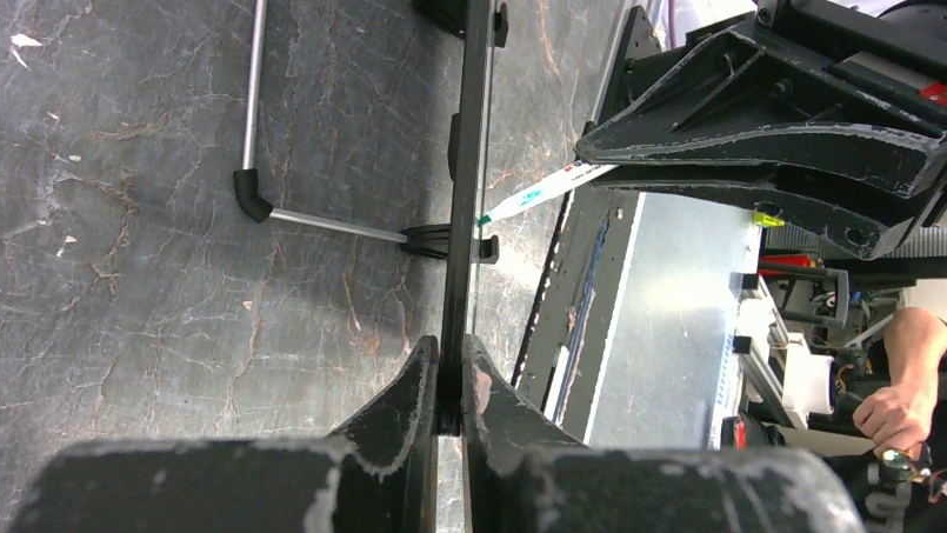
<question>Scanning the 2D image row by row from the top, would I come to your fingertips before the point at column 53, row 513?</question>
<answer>Yes</answer>
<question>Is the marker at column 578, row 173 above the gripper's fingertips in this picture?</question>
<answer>Yes</answer>
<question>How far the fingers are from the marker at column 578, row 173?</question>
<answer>Approximately 119 mm</answer>
